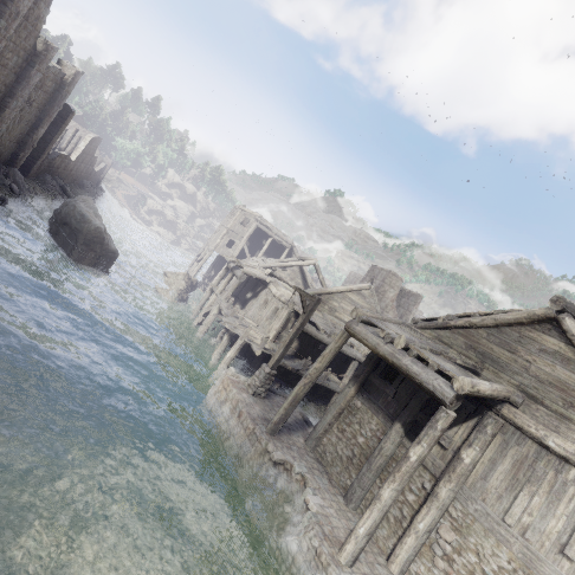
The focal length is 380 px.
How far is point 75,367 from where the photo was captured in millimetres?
12909

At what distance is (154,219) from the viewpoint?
79258 millimetres

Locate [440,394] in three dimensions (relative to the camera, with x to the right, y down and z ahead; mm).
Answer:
(3874, 2674, 9636)

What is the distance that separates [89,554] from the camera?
740cm

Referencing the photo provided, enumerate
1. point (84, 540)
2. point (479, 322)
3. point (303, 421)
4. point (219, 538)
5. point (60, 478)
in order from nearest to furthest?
point (84, 540) < point (60, 478) < point (219, 538) < point (479, 322) < point (303, 421)

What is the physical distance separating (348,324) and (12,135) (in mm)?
28003

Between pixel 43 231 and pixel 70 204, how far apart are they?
8.22 feet

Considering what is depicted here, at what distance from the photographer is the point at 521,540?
9.03 meters

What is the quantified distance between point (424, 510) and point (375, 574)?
6.56 ft

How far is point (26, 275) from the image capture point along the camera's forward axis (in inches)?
678

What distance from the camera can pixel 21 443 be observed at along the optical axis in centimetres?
876

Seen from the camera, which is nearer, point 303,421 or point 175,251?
point 303,421

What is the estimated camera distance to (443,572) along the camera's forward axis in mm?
9924

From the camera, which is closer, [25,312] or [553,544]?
[553,544]

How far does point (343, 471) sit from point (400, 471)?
14.0ft

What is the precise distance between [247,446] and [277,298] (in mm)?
12454

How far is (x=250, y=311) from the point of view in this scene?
26766 mm

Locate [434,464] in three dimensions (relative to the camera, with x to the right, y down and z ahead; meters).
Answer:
(4.26, 5.07, 11.14)

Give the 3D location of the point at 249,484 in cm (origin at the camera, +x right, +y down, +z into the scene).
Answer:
(-119, 616, 1230)

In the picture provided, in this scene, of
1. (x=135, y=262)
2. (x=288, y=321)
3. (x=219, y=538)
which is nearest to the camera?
(x=219, y=538)

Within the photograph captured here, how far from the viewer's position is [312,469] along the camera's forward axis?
13.1 meters

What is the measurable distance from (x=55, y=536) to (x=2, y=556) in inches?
36.4

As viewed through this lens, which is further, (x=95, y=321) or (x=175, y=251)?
(x=175, y=251)
